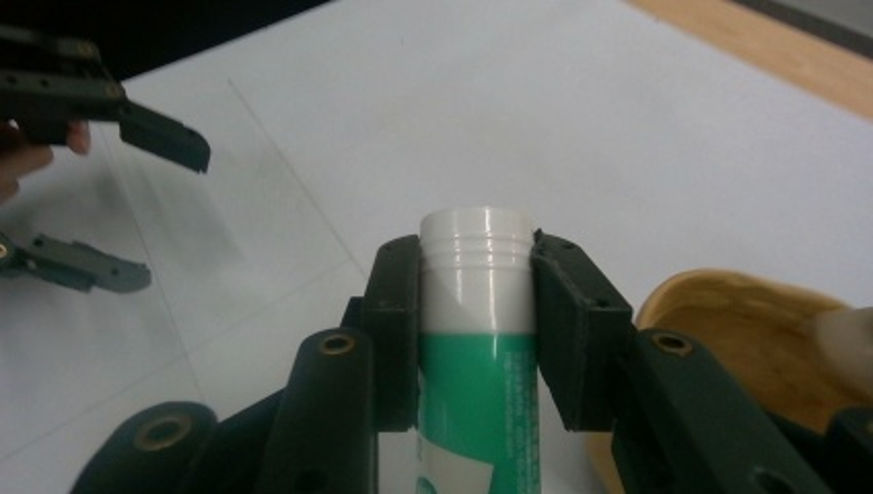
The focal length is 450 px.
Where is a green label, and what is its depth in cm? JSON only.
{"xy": [476, 406], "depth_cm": 8.3}
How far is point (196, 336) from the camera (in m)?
0.218
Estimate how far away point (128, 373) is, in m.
0.210
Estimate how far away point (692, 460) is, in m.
0.050
